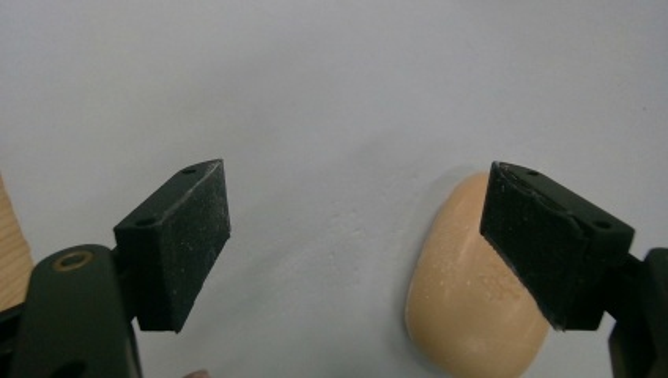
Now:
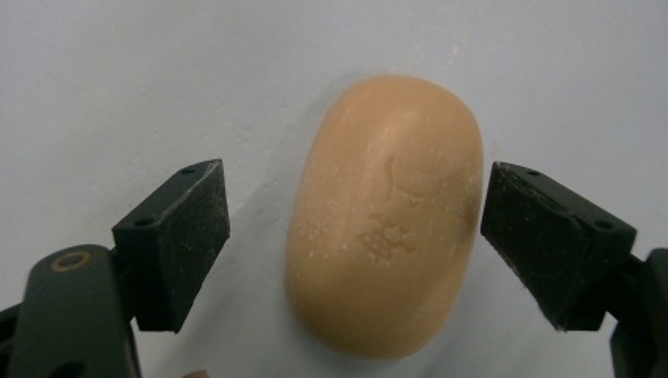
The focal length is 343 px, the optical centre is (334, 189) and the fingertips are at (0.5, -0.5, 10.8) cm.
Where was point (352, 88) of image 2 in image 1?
[475, 175]
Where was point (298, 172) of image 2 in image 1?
[425, 221]
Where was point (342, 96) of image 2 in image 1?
[468, 179]
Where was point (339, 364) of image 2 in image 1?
out of view
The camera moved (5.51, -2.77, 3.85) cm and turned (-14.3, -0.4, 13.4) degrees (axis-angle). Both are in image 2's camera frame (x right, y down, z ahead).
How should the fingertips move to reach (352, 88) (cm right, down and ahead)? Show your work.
Same point in image 1: (475, 175)
Lens distortion: small
Without the rotation = (475, 175) rotated by (14.3, 0.4, -13.4) degrees = (468, 52)
Shift in x = 468 - 352 = 116 px
Pixels from centre = 468 - 334 = 134 px
Depth = (focal length * move right - pixels from centre * move ahead) / shift = (343 * 5.51 - 134 * 3.85) / 116 = (1889.93 - 515.9) / 116 = 1374.03 / 116 = 11.8 cm
Right of the camera = (x - centre x) * depth / focal length = (352 - 334) * 11.8 / 343 = 0.6 cm
Down from the camera = (y - centre y) * depth / focal length = (88 - 189) * 11.8 / 343 = -3.5 cm
Offset = (right, down, depth) - fingertips = (0.6, -3.5, 11.8) - (0.5, -0.5, 10.8) = (0.1, -3.0, 1.0) cm
Between the fingers? no
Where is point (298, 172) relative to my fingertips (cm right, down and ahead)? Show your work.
Same point in image 1: (425, 221)
Lens distortion: small
Without the rotation = (425, 221) rotated by (14.3, 0.4, -13.4) degrees = (424, 113)
Shift in x = 424 - 298 = 126 px
Pixels from centre = 424 - 334 = 90 px
Depth = (focal length * move right - pixels from centre * move ahead) / shift = (343 * 5.51 - 90 * 3.85) / 126 = (1889.93 - 346.5) / 126 = 1543.43 / 126 = 12.2 cm
Right of the camera = (x - centre x) * depth / focal length = (298 - 334) * 12.2 / 343 = -1.3 cm
Down from the camera = (y - centre y) * depth / focal length = (172 - 189) * 12.2 / 343 = -0.6 cm
Offset = (right, down, depth) - fingertips = (-1.3, -0.6, 12.2) - (0.5, -0.5, 10.8) = (-1.8, -0.1, 1.4) cm
Between the fingers? maybe
